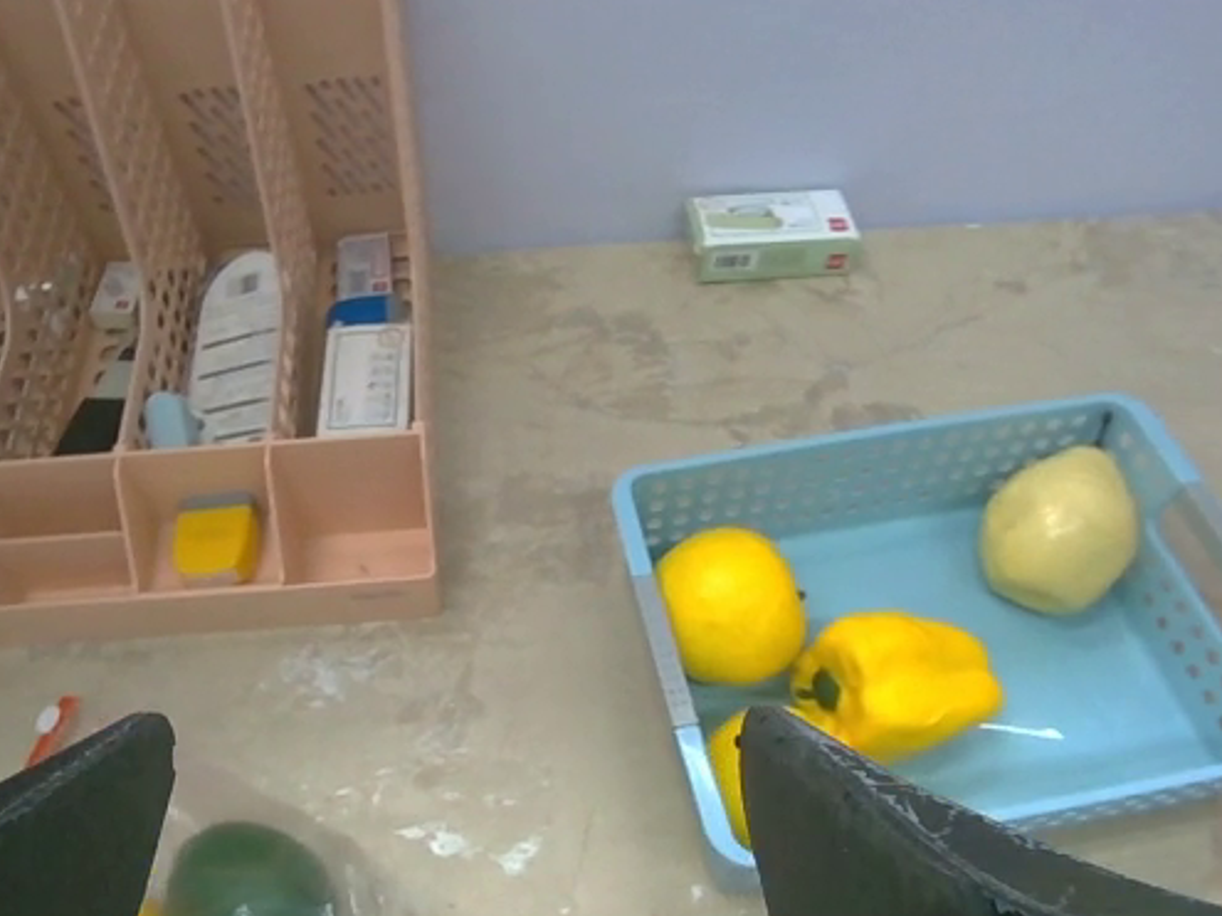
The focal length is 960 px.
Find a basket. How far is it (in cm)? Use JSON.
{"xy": [1139, 712], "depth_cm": 50.0}
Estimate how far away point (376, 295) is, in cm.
66.2
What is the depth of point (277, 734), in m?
0.51
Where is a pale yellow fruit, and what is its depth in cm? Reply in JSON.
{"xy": [1062, 527], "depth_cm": 48.9}
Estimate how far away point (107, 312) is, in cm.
66.5
